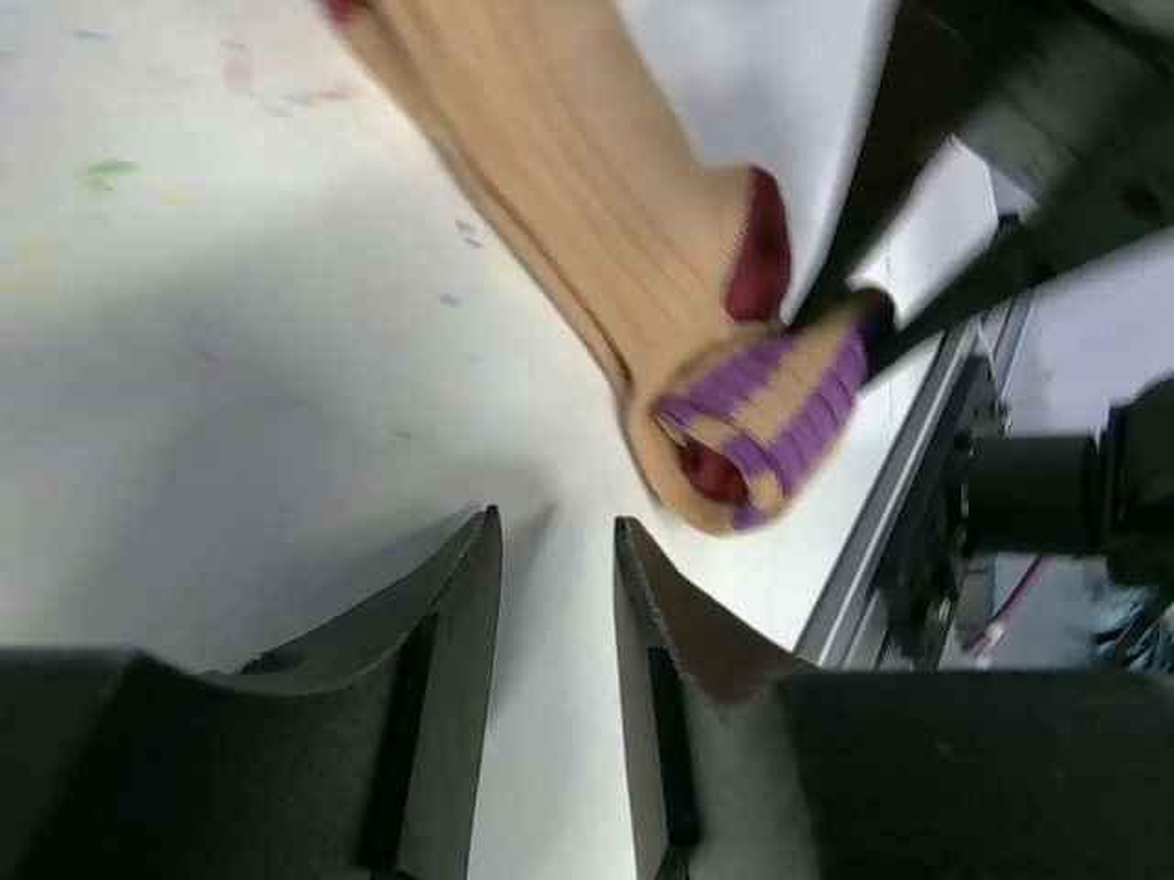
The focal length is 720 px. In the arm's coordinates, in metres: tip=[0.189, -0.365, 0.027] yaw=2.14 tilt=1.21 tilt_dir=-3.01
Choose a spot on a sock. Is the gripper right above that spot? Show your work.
Sock: at (657, 252)
Going straight down, the gripper lands at: (502, 529)
Offset right in the picture: about 0.039 m
Offset up in the picture: about 0.072 m
Picture right, in the arm's axes = (cos(yaw), sin(yaw)) = (cos(2.14), sin(2.14)) = (-0.539, 0.842)
Picture up, in the arm's axes = (-sin(yaw), cos(yaw)) = (-0.842, -0.539)
Move = offset right * picture right + offset up * picture up = 0.039 * (-0.539, 0.842) + 0.072 * (-0.842, -0.539) = (-0.082, -0.006) m
Goal = tip + move = (0.189, -0.365) + (-0.082, -0.006) = (0.107, -0.371) m
Distance to move = sqrt((-0.082)^2 + (-0.006)^2) = 0.082 m
Lined up (within 0.02 m)? 0.082 >= 0.02, so no
